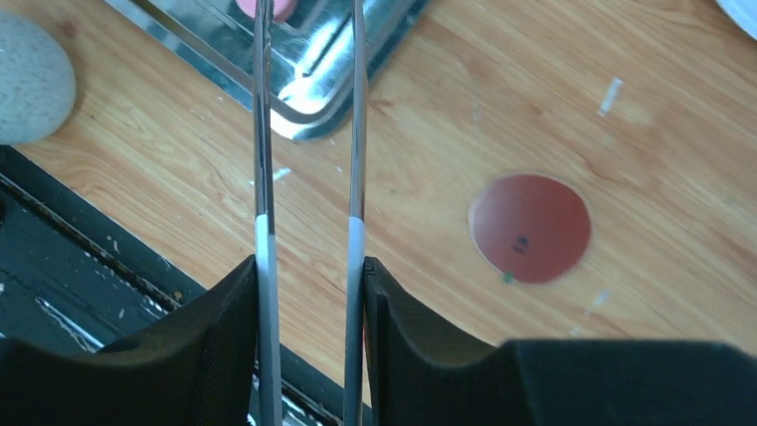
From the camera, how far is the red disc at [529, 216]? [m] The depth is 0.31 m.
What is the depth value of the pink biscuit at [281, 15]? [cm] 31 cm, roughly.
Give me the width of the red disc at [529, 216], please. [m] 0.08 m
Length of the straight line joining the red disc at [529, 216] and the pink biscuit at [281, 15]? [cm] The distance is about 23 cm.
